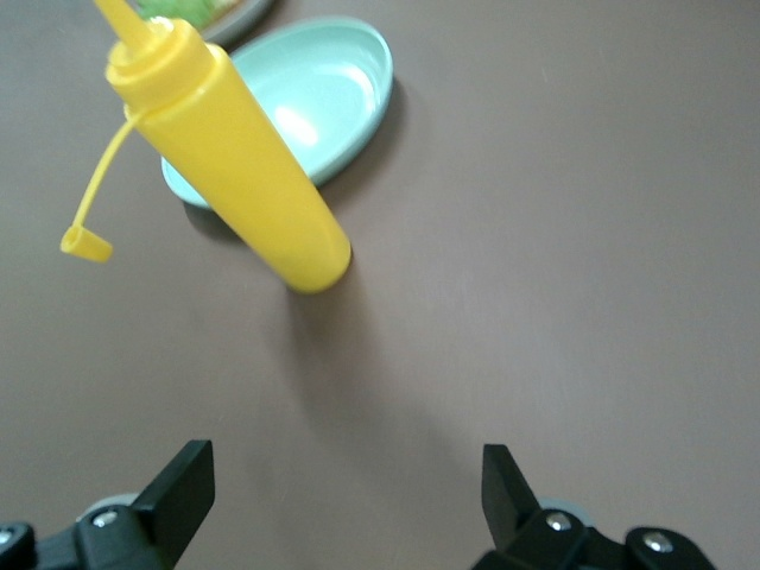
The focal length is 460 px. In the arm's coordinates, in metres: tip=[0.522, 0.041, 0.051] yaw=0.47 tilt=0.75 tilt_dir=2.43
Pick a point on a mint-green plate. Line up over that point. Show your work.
Mint-green plate: at (317, 76)
Where the gripper would land: (397, 478)
Error right in the picture ≈ -0.057 m
Error up in the picture ≈ 0.319 m
Picture right, in the arm's axes = (cos(yaw), sin(yaw)) = (cos(0.47), sin(0.47)) = (0.892, 0.453)
Picture up, in the arm's axes = (-sin(yaw), cos(yaw)) = (-0.453, 0.892)
Move = error right * picture right + error up * picture up = -0.057 * (0.892, 0.453) + 0.319 * (-0.453, 0.892) = (-0.195, 0.259) m
Target = tip + move = (0.522, 0.041) + (-0.195, 0.259) = (0.327, 0.300) m
Length of the move = sqrt((-0.195)^2 + 0.259^2) = 0.324 m
Already lined up (within 0.02 m)? 0.324 >= 0.02, so no
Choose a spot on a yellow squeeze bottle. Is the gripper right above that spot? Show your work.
Yellow squeeze bottle: at (188, 101)
Where the gripper would land: (397, 478)
Error right in the picture ≈ -0.033 m
Error up in the picture ≈ 0.110 m
Picture right, in the arm's axes = (cos(yaw), sin(yaw)) = (cos(0.47), sin(0.47)) = (0.892, 0.453)
Picture up, in the arm's axes = (-sin(yaw), cos(yaw)) = (-0.453, 0.892)
Move = error right * picture right + error up * picture up = -0.033 * (0.892, 0.453) + 0.110 * (-0.453, 0.892) = (-0.079, 0.083) m
Target = tip + move = (0.522, 0.041) + (-0.079, 0.083) = (0.443, 0.124) m
Length of the move = sqrt((-0.079)^2 + 0.083^2) = 0.115 m
Lined up (within 0.02 m)? 0.115 >= 0.02, so no
